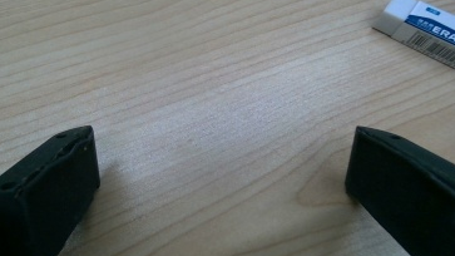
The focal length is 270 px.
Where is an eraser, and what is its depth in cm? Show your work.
Pixel: (419, 24)
Endpoints: (416, 49), (436, 8)
Apparent span = √((436 − 416)² + (49 − 8)²) = 46 px
Actual span ≈ 2.0 cm
Depth = focal length × actual span ÷ apparent span = 270 × 2.0 ÷ 46 = 11.7 cm
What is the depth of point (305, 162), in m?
0.102
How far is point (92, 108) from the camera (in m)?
0.112
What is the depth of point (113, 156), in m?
0.103
